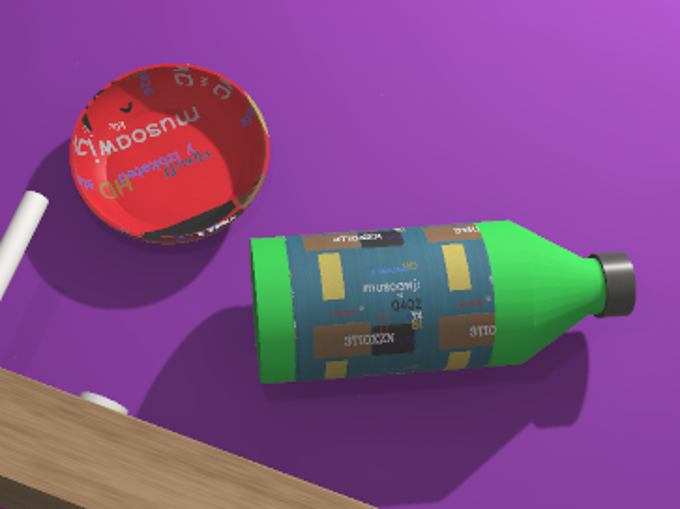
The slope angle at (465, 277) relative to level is 6°.
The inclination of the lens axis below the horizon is 68°.
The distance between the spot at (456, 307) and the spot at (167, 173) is 7 inches.
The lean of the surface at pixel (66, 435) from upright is 90°.
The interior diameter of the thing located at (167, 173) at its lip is 4 inches.
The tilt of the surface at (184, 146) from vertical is 90°.
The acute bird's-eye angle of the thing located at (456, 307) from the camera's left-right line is 6°.
